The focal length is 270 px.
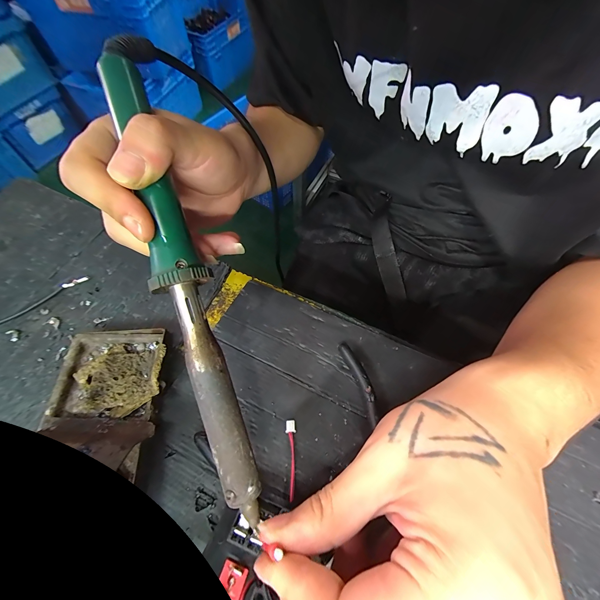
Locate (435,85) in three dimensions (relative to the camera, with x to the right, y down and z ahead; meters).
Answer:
(0.100, -0.159, 0.198)

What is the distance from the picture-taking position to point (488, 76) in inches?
7.05

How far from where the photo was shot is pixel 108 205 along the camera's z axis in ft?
0.432

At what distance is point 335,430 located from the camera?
198mm

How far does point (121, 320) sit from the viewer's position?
0.239m

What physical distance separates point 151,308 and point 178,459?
129mm

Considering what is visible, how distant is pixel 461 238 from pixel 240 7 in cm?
210.5

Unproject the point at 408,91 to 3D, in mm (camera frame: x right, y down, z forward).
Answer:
(89, -171, 220)

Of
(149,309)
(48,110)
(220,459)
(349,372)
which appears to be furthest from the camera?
(48,110)

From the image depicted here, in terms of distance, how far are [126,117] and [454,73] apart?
214mm

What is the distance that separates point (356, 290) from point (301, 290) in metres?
0.071

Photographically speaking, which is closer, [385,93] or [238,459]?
[238,459]

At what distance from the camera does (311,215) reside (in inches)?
16.01

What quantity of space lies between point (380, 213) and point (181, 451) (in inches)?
13.13

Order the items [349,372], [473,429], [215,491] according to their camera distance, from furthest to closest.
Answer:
1. [349,372]
2. [215,491]
3. [473,429]

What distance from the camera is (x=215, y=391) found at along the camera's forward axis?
0.458 ft

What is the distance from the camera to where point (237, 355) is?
0.732 ft

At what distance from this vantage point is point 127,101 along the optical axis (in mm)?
142

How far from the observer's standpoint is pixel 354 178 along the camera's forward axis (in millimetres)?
410

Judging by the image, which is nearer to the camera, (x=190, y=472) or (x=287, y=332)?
(x=190, y=472)

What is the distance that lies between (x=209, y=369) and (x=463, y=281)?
301 mm

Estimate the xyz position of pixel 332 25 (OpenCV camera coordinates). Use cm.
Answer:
(2.6, -22.2, 21.5)

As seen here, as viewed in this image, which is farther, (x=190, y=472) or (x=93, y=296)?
(x=93, y=296)
